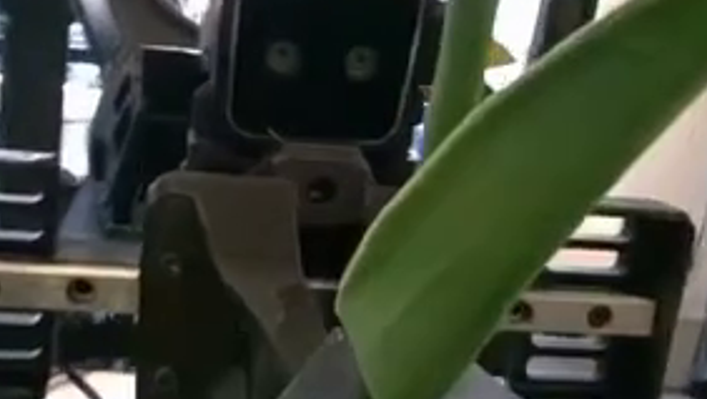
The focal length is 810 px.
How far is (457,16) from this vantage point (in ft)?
0.28

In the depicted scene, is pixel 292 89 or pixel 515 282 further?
pixel 292 89

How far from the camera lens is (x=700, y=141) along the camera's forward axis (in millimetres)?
3751

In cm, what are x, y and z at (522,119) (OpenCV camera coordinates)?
(1.5, -0.7, 7.6)

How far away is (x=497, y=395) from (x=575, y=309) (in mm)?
122

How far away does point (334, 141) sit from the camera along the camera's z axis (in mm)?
197

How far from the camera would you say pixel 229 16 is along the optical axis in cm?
18.3

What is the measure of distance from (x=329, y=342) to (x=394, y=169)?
110mm

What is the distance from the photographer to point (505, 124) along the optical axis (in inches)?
3.01

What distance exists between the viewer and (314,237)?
0.20 m

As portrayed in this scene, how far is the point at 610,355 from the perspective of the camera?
0.670ft

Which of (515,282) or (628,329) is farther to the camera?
(628,329)

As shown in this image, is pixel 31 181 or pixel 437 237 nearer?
pixel 437 237

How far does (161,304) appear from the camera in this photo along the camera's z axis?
0.16 metres

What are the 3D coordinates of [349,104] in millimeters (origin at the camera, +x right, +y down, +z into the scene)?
(-1, -23, 195)

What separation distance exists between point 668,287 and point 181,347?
117mm

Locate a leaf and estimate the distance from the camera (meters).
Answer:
(542, 169), 0.076 meters

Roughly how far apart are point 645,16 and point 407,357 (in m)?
0.04
